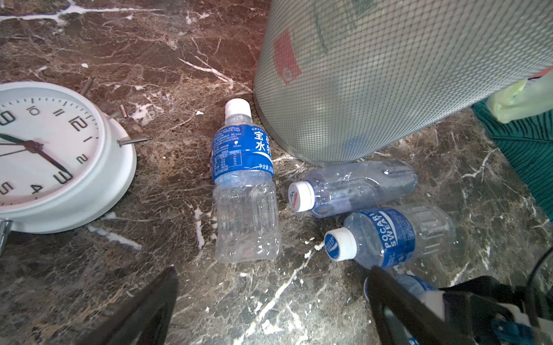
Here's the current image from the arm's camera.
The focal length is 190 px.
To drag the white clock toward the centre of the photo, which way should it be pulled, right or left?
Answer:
right
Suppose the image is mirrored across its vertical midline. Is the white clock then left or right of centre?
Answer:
right
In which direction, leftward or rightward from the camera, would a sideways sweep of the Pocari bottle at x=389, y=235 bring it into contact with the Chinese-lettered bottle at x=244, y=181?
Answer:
leftward
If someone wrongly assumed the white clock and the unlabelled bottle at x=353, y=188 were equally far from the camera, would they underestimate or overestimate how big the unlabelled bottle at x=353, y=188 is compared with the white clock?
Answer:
underestimate
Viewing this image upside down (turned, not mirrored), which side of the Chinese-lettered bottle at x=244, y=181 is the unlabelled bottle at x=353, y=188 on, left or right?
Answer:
left
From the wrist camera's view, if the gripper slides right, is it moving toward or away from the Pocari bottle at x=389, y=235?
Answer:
toward
